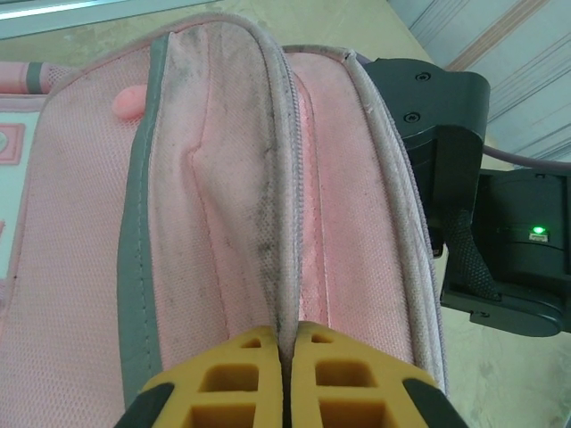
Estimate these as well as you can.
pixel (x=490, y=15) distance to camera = 0.567 m
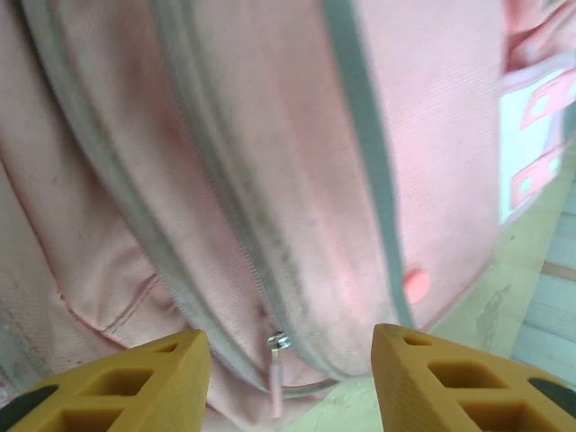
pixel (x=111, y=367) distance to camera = 0.072 m
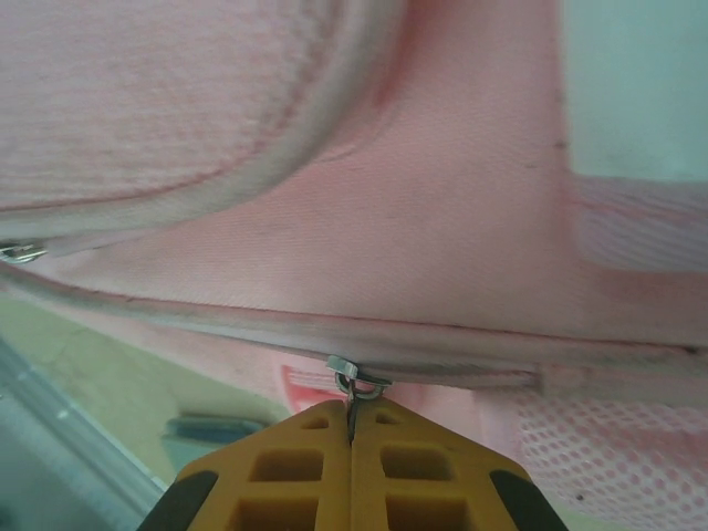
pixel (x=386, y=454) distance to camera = 0.071 m
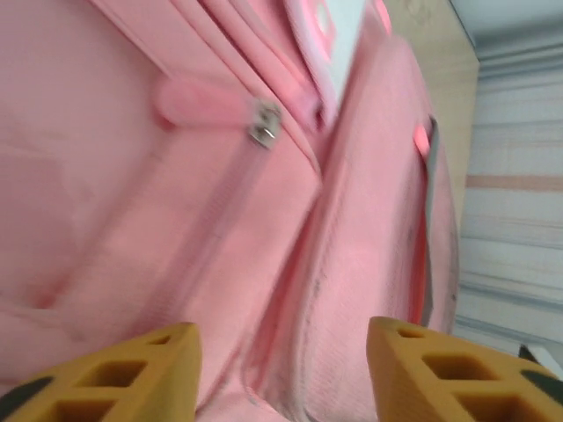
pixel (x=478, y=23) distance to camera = 0.673 m
